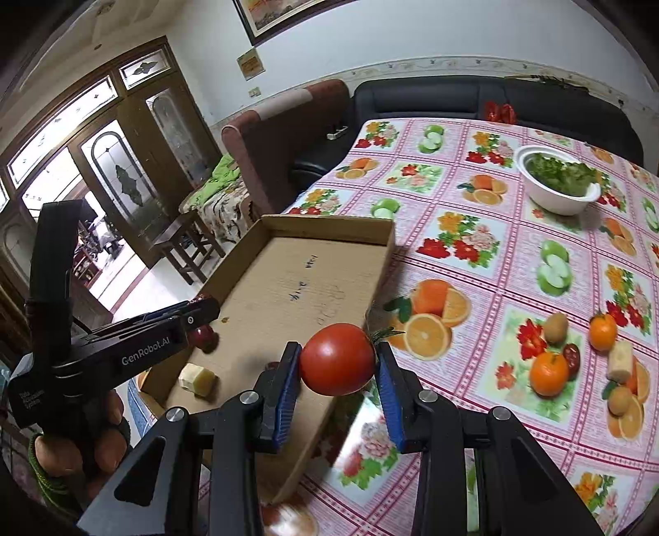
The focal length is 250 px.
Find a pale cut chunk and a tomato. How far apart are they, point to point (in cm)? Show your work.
Pale cut chunk: pixel (198, 380), depth ≈ 21.2 cm
Tomato: pixel (338, 358), depth ≈ 10.1 cm
Gap across the image ≈ 15.2 cm
Depth gap = 21.2 − 10.1 = 11.1 cm
Total distance = √(gap across the image² + depth gap²) = √(15.2² + 11.1²) = 18.8 cm
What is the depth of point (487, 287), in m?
0.23
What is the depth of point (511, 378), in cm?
16.3
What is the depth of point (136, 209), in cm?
212.2
